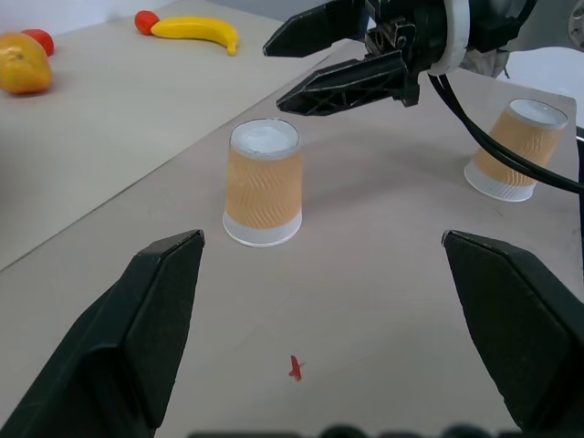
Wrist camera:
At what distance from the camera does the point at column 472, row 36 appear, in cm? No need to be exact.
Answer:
21
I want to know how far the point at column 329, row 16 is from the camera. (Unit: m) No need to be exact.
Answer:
0.25
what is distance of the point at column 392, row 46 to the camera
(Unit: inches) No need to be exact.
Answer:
8
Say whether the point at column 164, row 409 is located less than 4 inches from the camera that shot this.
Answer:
yes
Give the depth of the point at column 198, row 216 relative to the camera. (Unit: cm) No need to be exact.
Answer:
32
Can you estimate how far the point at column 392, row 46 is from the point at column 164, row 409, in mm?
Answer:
216
